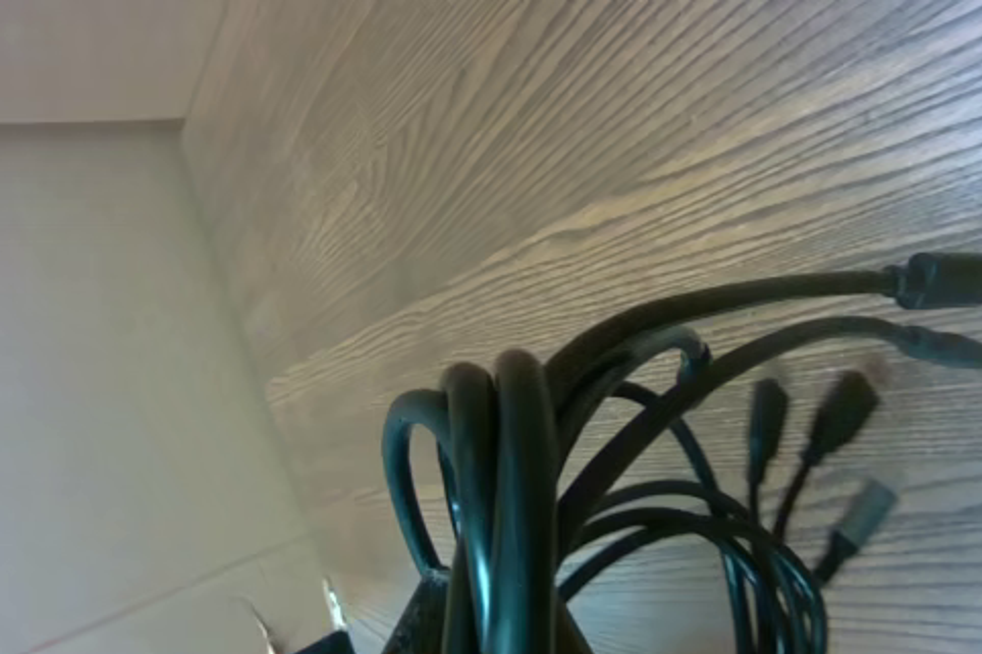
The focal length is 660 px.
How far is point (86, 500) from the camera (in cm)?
82.1
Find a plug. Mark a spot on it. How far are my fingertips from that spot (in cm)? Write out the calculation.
Where the fingertips would meet: at (510, 606), depth ≈ 9.5 cm
Plug: at (946, 278), depth ≈ 25.0 cm
Forward = object depth − fingertip depth = 25.0 − 9.5 = 15.5 cm
Right of the fingertips ≈ 16.6 cm
Down from the fingertips ≈ -6.7 cm
Straight-line distance = √(forward² + right² + down²) = √(15.5² + 16.6² + (-6.7)²) = 23.7 cm
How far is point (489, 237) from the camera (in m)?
0.458
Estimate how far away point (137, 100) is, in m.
0.831
